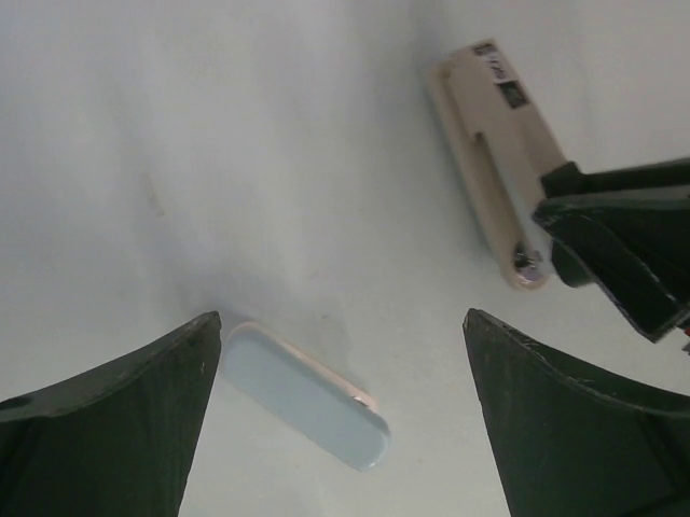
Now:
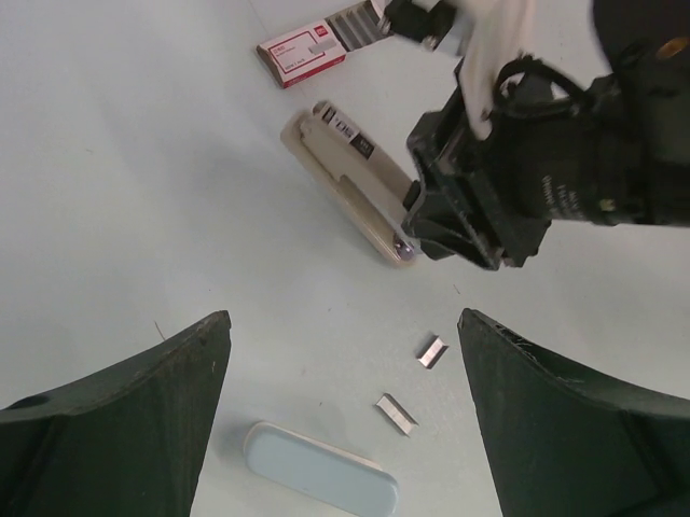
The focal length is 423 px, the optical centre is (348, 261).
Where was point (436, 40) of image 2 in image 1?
moved
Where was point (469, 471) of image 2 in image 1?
[476, 430]
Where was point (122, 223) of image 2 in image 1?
[118, 33]
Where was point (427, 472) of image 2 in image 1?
[428, 420]
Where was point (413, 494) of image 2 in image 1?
[405, 438]
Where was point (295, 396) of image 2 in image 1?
[297, 302]
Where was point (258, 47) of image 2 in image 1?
out of view
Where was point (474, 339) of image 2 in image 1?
on the gripper
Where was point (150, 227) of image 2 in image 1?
[154, 47]
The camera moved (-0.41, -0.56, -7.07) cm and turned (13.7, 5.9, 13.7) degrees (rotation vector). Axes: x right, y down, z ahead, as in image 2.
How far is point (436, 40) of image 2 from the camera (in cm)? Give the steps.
Same point in image 1: it moved, so can't triangulate
Depth: about 16.2 cm
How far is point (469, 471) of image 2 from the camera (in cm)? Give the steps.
Same point in image 1: (476, 430)
Lens distortion: small
Corrected for the turn = (476, 430) rotated by (-13.7, -5.9, -13.7) degrees = (495, 518)
Parallax in y = 518 - 471 = 47 px
Pixels from centre = 518 - 261 = 257 px
Depth = (focal length * move down - pixels from centre * move ahead) / parallax = (423 * (-0.56) - 257 * (-7.07)) / 47 = (-236.88 - (-1816.99)) / 47 = 1580.11 / 47 = 33.6 cm
